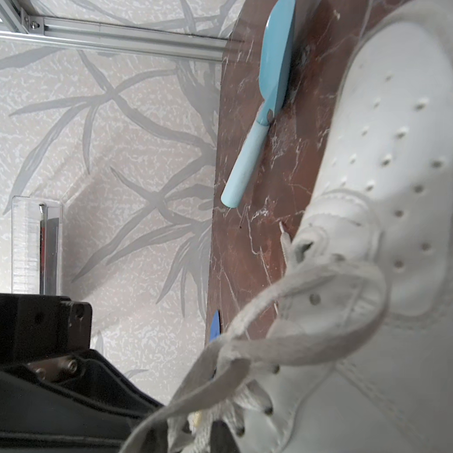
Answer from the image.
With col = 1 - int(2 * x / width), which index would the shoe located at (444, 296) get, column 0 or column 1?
column 0
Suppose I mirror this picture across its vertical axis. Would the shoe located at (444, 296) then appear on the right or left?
left
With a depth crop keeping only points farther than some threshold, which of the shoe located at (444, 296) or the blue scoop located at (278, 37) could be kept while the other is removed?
the blue scoop
